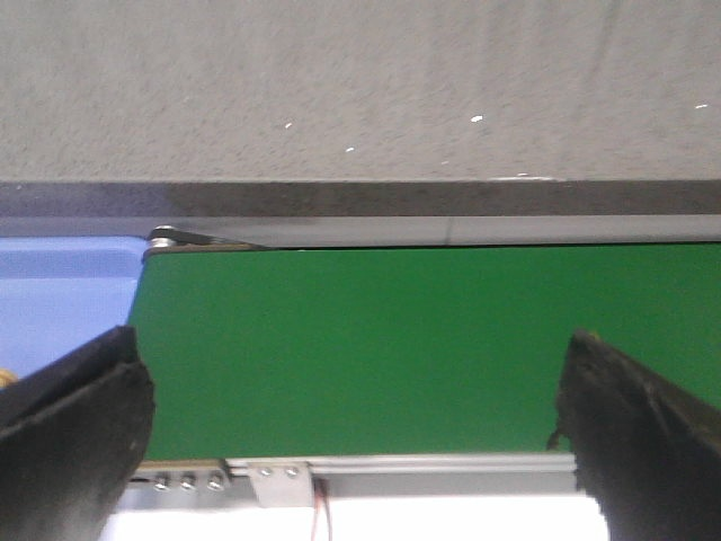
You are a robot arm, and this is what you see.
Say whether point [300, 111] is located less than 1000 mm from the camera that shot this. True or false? True
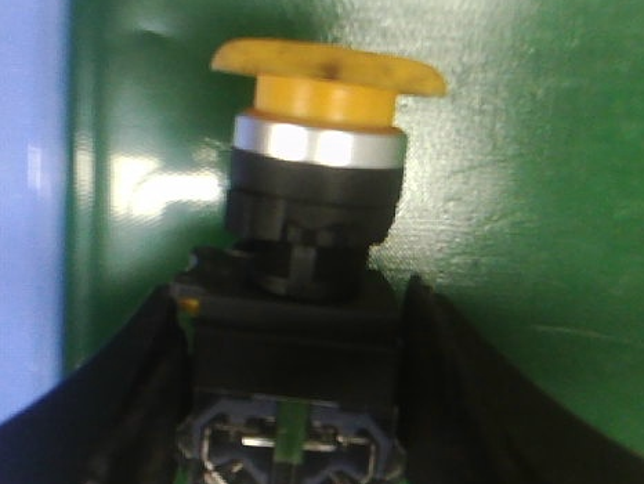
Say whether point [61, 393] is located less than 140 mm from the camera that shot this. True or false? True
